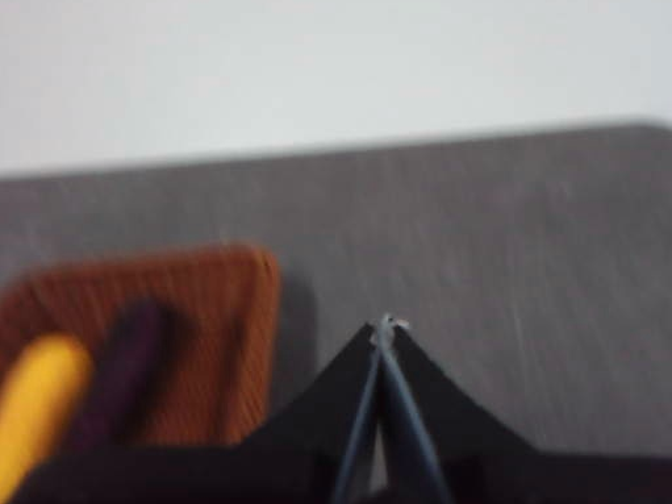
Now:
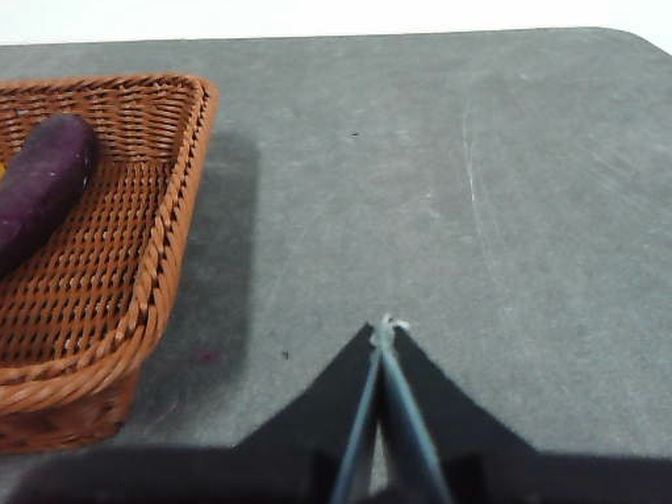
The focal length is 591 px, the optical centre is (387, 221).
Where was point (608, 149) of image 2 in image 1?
[653, 289]
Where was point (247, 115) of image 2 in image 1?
[304, 256]
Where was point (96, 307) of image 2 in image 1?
out of view
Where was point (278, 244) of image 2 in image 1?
hidden
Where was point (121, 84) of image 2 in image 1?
[193, 263]
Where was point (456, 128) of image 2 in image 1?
[502, 265]
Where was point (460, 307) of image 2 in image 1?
out of view
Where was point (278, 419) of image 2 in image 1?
on the gripper
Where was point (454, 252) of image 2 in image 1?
hidden
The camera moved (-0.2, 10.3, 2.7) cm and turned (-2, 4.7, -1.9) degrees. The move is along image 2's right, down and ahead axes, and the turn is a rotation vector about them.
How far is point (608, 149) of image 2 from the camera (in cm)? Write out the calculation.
Match in image 1: (653, 289)
Lens distortion: small
With the camera's turn undone = (653, 289) rotated by (2, -4.7, 1.9) degrees = (594, 274)
Parallax in y = 274 - 149 = 125 px
Pixels from centre = 274 - 221 = 53 px
Depth = (focal length * move down - pixels from centre * move ahead) / parallax = (591 * 10.3 - 53 * 2.7) / 125 = (6087.3 - 143.1) / 125 = 5944.2 / 125 = 47.6 cm
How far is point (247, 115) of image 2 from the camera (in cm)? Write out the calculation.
Match in image 1: (304, 256)
Lens distortion: small
With the camera's turn undone = (304, 256) rotated by (2, -4.7, 1.9) degrees = (253, 232)
Parallax in y = 232 - 115 = 117 px
Pixels from centre = 232 - 221 = 11 px
Depth = (focal length * move down - pixels from centre * move ahead) / parallax = (591 * 10.3 - 11 * 2.7) / 117 = (6087.3 - 29.7) / 117 = 6057.6 / 117 = 51.8 cm
